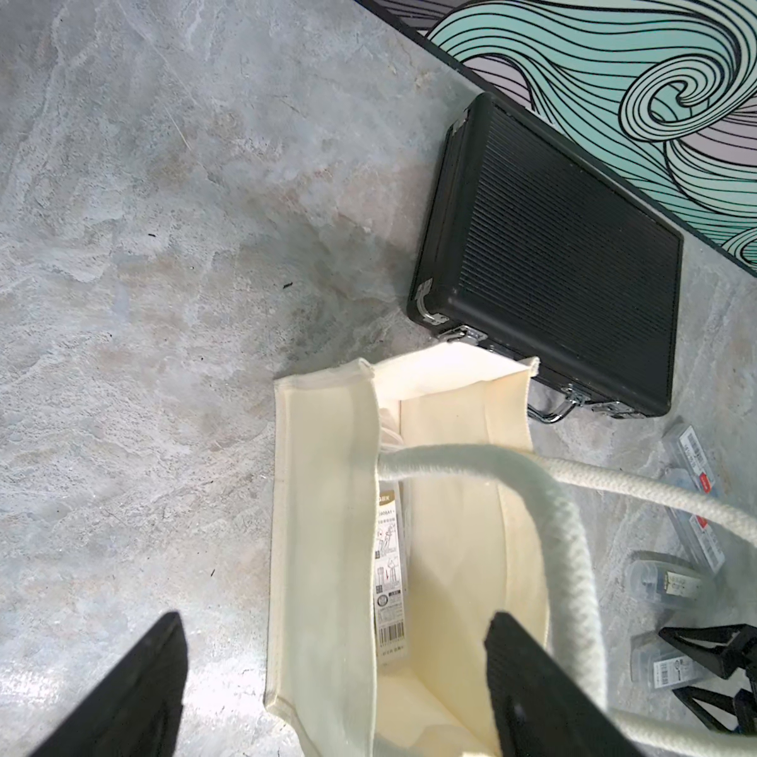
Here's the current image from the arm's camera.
The canvas bag at (496, 540) is located 22.3 cm from the end effector's fingertips.
With the gripper as reference, the labelled case at (547, 272) sits to the right.
Counting only the direction the gripper points, the labelled case at (547, 272) is ahead of the jaw tips by 34.8 cm.
